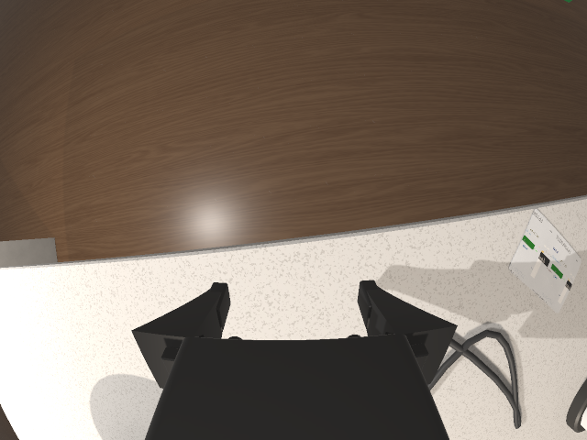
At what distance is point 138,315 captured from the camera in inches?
7.27

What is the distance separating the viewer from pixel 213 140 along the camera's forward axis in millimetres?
963

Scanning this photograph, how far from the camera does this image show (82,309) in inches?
7.50

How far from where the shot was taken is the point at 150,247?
0.99 meters

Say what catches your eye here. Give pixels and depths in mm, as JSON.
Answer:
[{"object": "card", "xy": [546, 262], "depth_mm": 156}]

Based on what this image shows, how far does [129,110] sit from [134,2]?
721 millimetres

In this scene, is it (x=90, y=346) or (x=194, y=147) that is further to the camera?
(x=194, y=147)

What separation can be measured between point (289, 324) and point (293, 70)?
0.99 metres

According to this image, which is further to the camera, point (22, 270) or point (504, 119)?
point (504, 119)

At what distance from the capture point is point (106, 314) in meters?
0.19

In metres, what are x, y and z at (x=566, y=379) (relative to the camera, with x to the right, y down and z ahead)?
(0.278, 0.163, 0.151)

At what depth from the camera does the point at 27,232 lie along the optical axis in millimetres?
1068

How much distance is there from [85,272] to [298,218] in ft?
2.54

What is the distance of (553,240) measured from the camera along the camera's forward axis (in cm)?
15.5

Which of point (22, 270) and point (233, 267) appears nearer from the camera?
point (233, 267)

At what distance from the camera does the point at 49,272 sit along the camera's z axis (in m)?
0.20

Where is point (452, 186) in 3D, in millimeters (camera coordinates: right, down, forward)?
(573, -121, 890)

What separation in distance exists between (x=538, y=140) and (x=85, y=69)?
7.255 feet
